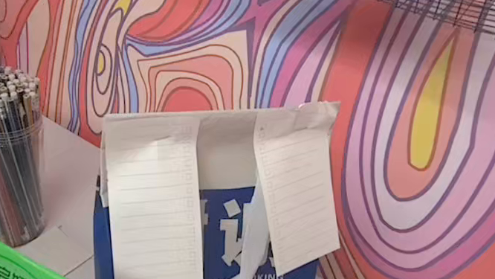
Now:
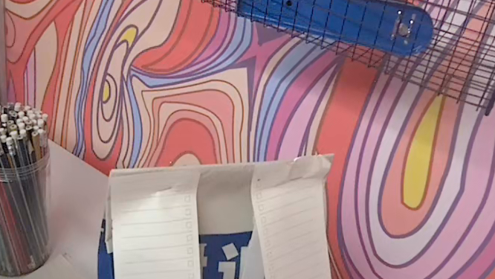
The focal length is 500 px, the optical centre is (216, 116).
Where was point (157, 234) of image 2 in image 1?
[156, 186]
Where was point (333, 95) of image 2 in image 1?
[336, 54]
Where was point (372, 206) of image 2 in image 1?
[378, 168]
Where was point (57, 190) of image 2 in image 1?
[51, 163]
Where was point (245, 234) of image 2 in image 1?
[248, 189]
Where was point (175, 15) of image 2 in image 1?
out of view
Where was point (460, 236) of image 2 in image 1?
[470, 196]
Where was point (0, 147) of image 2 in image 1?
out of view
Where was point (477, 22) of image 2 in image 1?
out of view
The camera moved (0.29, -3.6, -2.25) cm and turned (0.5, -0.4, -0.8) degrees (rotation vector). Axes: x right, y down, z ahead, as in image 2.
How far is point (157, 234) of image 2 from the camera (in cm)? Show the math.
Same point in image 1: (156, 186)
Lens distortion: small, but non-square pixels can throw off triangulation
Depth ≈ 41.1 cm
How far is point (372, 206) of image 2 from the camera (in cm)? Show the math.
Same point in image 1: (378, 168)
Lens distortion: small, but non-square pixels can throw off triangulation
Depth ≈ 60.9 cm
